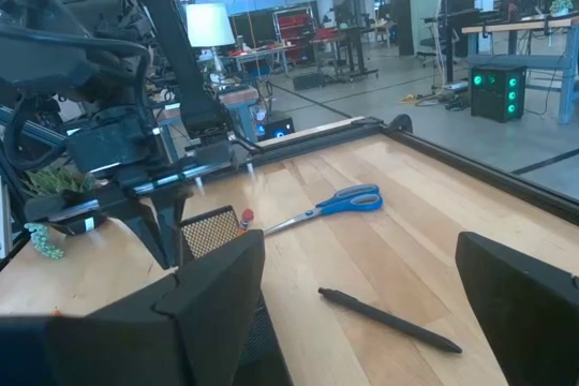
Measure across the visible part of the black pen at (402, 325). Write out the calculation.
Actual size ≈ 14.5 cm
Opposite edges: (320, 289), (461, 352)
Apparent size = √((461 − 320)² + (352 − 289)²) = 154 px
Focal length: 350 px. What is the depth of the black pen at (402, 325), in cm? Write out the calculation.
Distance from the camera = focal length × actual size / apparent size = 350 × 14.5 / 154 = 33.0 cm
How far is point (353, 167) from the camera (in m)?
0.670
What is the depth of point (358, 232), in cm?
46.1
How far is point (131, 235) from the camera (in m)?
0.567
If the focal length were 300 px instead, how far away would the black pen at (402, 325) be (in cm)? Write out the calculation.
Distance from the camera = focal length × actual size / apparent size = 300 × 14.5 / 154 = 28.2 cm
